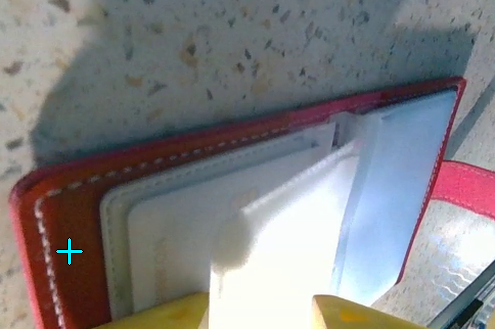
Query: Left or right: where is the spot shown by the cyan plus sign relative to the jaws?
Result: left
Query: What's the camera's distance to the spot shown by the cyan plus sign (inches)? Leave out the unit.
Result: 2.6
